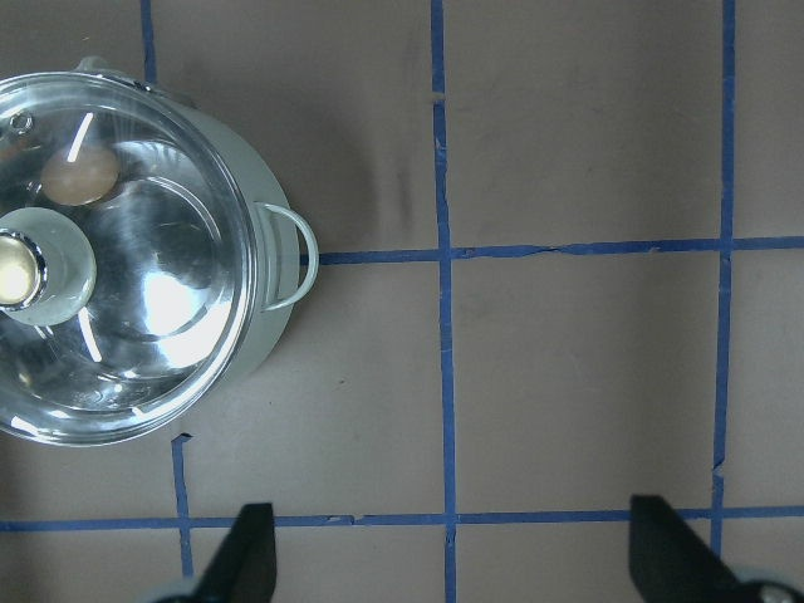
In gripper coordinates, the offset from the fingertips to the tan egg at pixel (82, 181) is 25.2 cm to the left, 12.2 cm up and 28.3 cm forward.
